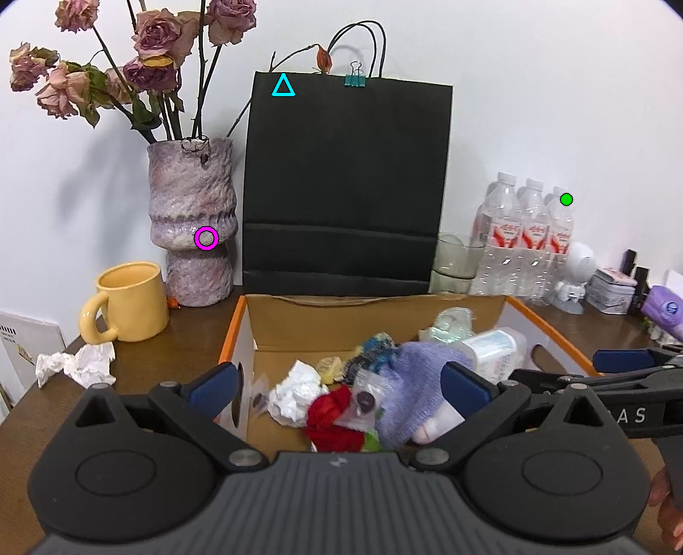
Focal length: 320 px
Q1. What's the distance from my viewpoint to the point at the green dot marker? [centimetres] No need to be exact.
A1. 45 centimeters

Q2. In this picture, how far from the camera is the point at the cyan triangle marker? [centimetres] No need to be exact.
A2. 33 centimeters

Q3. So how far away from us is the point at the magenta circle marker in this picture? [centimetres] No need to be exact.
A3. 39 centimeters

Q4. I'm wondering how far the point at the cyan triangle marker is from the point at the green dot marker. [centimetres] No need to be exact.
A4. 50 centimeters

